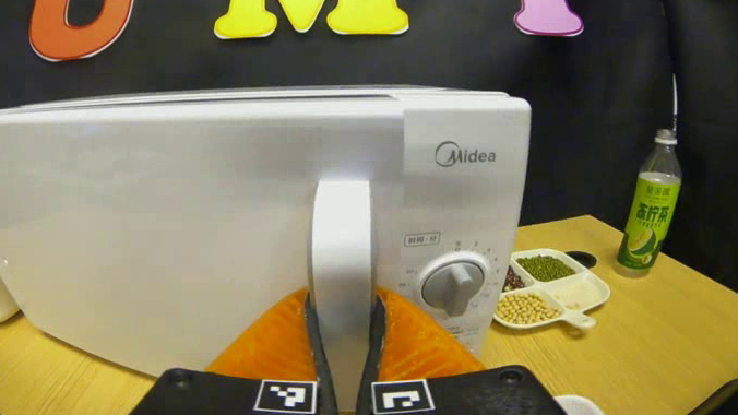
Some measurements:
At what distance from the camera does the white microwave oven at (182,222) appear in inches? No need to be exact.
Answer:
5in
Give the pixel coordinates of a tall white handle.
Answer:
(341,222)
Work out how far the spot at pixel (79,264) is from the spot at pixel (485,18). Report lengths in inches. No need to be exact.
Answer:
25in
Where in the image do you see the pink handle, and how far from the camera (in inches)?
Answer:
I can't answer that: there isn't a pink handle in the photo.
